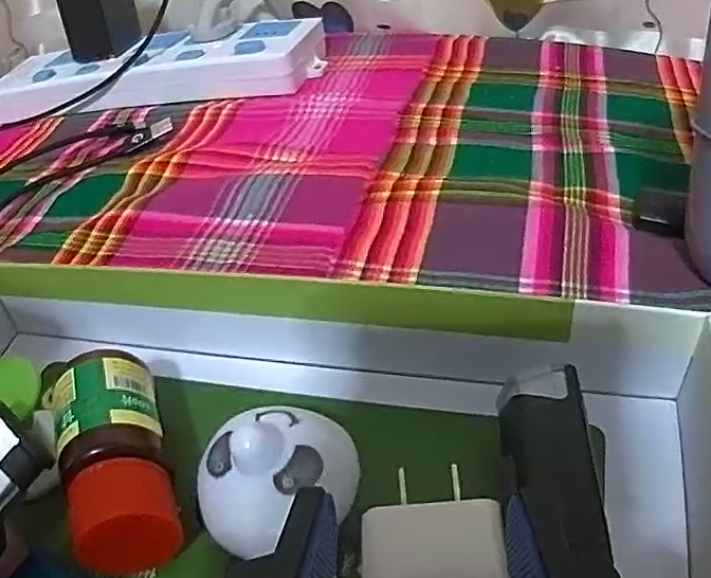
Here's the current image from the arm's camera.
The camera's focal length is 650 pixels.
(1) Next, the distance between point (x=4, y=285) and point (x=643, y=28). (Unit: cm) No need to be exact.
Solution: 40 centimeters
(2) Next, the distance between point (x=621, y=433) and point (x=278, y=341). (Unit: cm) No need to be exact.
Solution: 10 centimeters
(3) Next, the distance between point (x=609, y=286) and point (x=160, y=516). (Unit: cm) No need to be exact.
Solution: 16 centimeters
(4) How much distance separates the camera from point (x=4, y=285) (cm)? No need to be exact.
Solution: 21 centimeters
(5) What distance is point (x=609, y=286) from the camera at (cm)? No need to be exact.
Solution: 21 centimeters
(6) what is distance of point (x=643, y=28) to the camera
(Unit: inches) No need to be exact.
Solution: 15 inches
